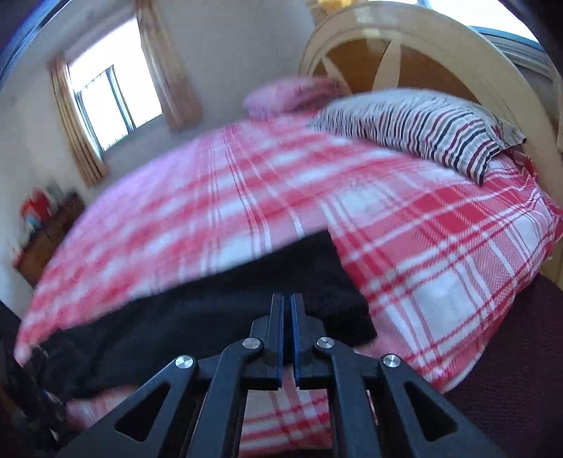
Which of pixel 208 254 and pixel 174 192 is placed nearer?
pixel 208 254

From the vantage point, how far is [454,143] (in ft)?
0.823

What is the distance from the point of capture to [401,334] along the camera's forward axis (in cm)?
11.9

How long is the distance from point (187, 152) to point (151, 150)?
4.461ft

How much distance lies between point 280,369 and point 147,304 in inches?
8.22

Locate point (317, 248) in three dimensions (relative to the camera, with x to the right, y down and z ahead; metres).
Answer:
(0.029, 0.005, 0.178)

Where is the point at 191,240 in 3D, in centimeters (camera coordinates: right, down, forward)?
(-15.2, -0.3, 34.3)

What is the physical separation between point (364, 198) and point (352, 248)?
0.092m

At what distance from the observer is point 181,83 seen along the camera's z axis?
1.526 m

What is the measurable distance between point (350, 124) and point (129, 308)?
2.089ft

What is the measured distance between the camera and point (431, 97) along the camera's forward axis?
1.091 feet

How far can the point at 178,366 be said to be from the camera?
58mm

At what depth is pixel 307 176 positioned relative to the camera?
15.57 inches

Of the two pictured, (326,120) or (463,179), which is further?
(326,120)

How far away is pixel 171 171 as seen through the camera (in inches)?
33.28

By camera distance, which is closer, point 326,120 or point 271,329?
point 271,329

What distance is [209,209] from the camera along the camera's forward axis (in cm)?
43.3

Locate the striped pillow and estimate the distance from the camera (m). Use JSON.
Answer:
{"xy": [422, 123], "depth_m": 0.307}
